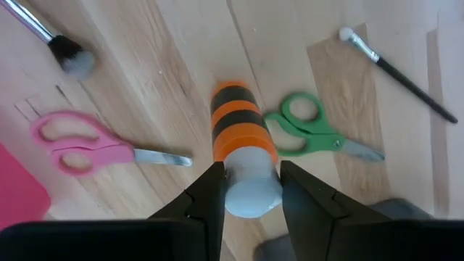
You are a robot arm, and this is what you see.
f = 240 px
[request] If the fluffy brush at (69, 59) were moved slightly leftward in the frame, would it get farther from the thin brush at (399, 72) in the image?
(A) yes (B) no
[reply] (A) yes
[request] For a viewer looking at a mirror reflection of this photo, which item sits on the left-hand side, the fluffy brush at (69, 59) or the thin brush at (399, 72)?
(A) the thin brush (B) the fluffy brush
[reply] (A) the thin brush
